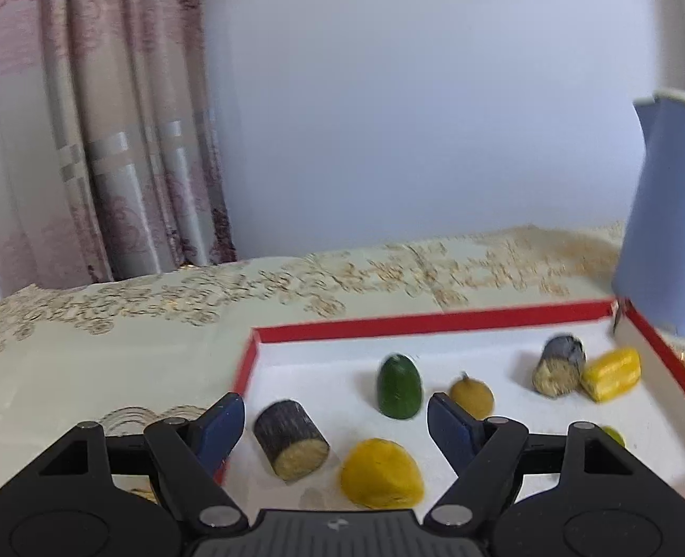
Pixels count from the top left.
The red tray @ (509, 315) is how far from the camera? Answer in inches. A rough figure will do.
I'd say 11 inches.

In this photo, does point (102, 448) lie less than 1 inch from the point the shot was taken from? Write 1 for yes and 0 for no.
0

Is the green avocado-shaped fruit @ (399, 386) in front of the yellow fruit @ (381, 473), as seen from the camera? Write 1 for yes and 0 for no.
0

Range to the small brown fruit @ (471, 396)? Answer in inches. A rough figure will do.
It's roughly 9 inches from the lens.

